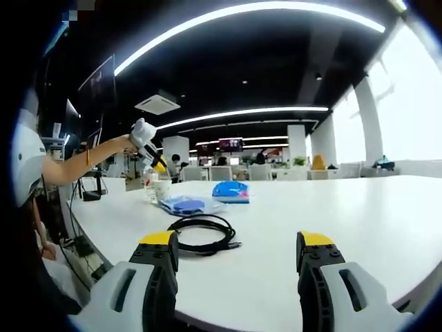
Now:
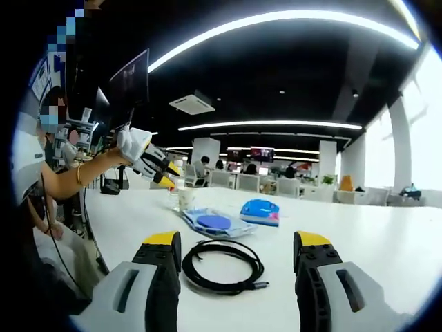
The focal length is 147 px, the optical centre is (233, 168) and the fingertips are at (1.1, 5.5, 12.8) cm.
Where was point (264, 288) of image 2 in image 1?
[237, 248]
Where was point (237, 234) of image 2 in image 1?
[210, 211]
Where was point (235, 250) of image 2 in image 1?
[208, 221]
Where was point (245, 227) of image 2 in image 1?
[217, 204]
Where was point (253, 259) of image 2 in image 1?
[225, 227]
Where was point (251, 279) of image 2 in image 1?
[225, 240]
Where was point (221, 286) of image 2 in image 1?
[198, 247]
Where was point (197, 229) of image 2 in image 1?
[175, 213]
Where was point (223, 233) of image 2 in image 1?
[197, 211]
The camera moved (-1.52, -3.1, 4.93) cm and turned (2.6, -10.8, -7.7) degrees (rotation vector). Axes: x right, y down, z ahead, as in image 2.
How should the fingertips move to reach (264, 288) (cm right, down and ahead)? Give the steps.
Same point in image 1: (237, 248)
Lens distortion: too large to triangulate
Depth by eye ≈ 15.0 cm
Right of the camera ≈ 4.2 cm
Down from the camera ≈ 16.7 cm
Offset = (right, down, depth) - fingertips = (4.2, 16.7, 15.0) - (1.1, 5.5, 12.8) = (3.1, 11.2, 2.2) cm
If I closed now, would that point be between the fingertips? no
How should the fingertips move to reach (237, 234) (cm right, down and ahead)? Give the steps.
Same point in image 1: (210, 211)
Lens distortion: too large to triangulate
Depth by eye ≈ 32.5 cm
Right of the camera ≈ 1.0 cm
Down from the camera ≈ 15.8 cm
Offset = (right, down, depth) - fingertips = (1.0, 15.8, 32.5) - (1.1, 5.5, 12.8) = (-0.1, 10.3, 19.7) cm
If I closed now, would that point be between the fingertips? no
